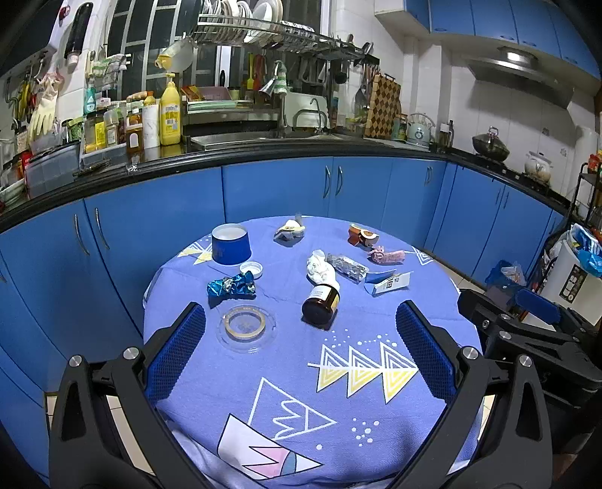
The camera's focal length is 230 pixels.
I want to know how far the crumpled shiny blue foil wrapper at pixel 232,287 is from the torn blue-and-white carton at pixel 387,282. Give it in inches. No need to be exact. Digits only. 10
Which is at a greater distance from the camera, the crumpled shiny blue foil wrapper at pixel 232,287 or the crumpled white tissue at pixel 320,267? crumpled white tissue
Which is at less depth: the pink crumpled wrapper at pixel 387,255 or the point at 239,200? pink crumpled wrapper at pixel 387,255
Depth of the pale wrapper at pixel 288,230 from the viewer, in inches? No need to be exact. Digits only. 20
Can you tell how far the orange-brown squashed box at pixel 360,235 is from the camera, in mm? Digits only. 496
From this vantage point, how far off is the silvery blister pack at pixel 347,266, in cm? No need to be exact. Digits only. 41
